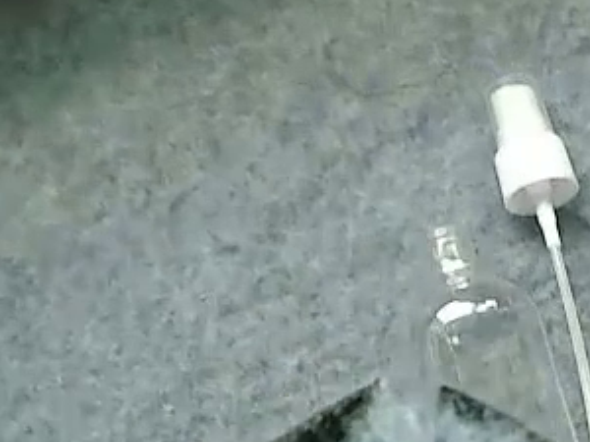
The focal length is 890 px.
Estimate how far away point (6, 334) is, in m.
0.30
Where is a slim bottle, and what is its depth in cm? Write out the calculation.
Pixel: (480, 344)
Opposite edges: (421, 373), (543, 331)
Apparent span = √((543 − 421)² + (373 − 331)²) = 129 px
Actual span ≈ 3.9 cm
Depth = focal length × actual span / apparent span = 890 × 3.9 / 129 = 26.9 cm
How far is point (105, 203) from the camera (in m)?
0.31
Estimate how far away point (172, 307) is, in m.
0.29
